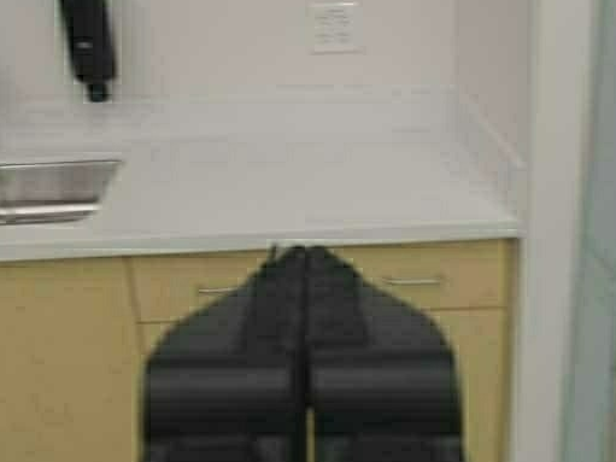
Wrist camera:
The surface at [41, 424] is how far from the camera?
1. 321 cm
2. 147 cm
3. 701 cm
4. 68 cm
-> 2
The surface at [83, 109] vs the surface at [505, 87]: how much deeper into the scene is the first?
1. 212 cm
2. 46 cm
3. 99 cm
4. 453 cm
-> 2
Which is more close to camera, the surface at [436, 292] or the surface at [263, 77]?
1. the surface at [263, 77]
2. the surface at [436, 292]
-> 2
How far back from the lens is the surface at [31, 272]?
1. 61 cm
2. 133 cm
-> 2
